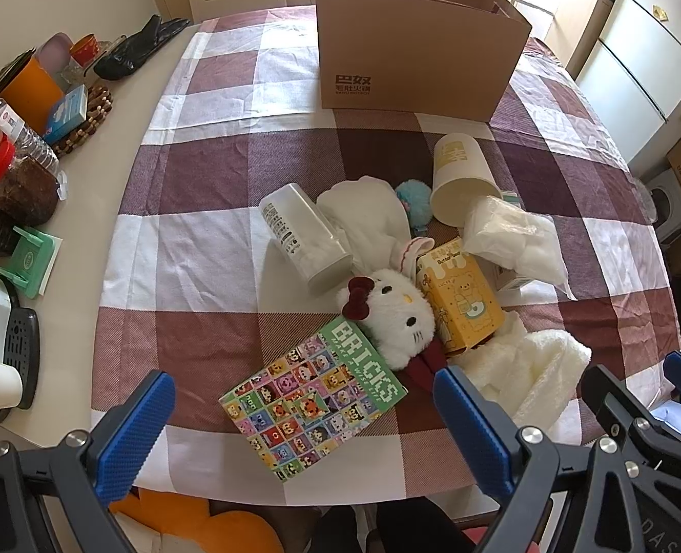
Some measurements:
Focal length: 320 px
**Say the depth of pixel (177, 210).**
296 mm.

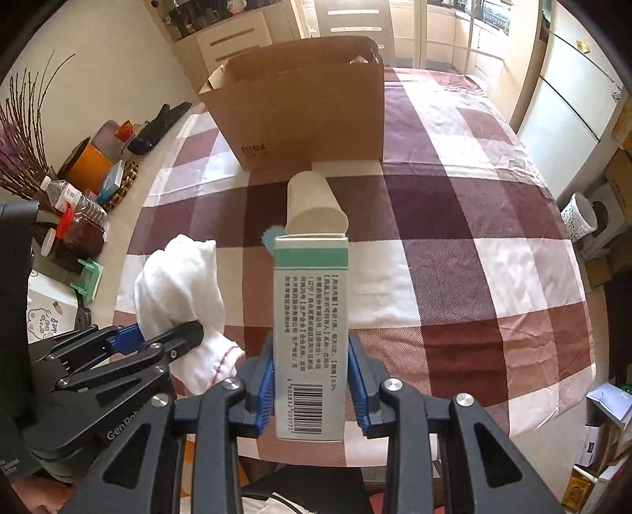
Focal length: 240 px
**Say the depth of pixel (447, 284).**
244 mm.

